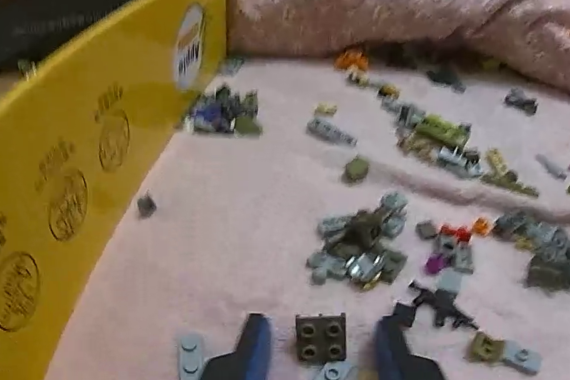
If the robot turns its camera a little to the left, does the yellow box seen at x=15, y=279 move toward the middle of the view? Yes.
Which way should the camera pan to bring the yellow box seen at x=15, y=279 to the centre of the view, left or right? Left.
